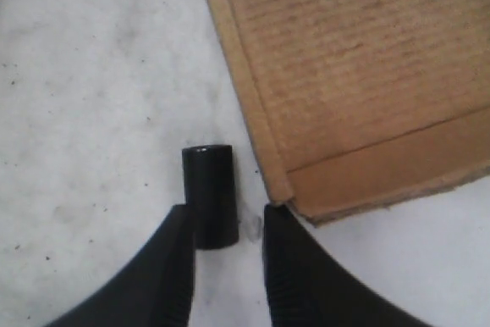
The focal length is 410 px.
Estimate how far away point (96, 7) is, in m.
0.15
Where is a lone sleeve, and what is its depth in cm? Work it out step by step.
Pixel: (211, 197)
Opposite edges: (207, 145), (215, 249)
Span in pixels = sqrt((215 - 207)**2 + (249 - 145)**2) = 104 px
Physical span ~ 3.4 cm
Depth = focal length * physical span / span in pixels = 410 * 3.4 / 104 = 13.4 cm
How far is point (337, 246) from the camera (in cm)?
15.5
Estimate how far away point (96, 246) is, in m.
0.15
